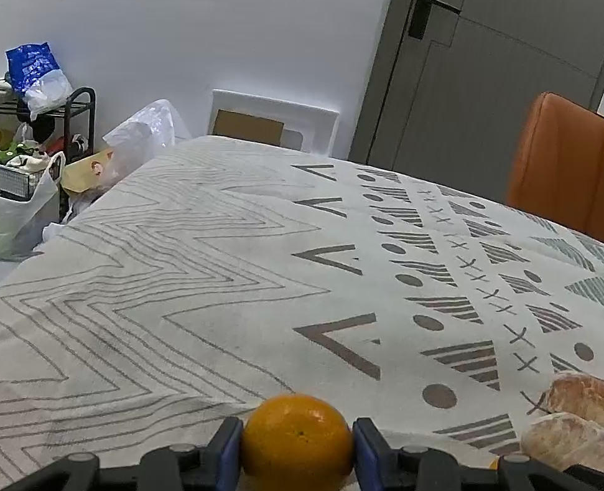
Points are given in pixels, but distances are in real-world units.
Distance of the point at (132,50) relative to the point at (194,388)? 1.71 metres
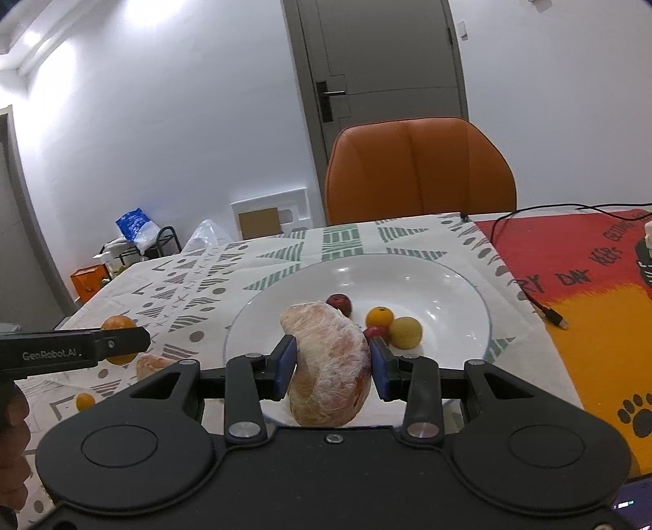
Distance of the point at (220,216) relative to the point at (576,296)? 1.86 metres
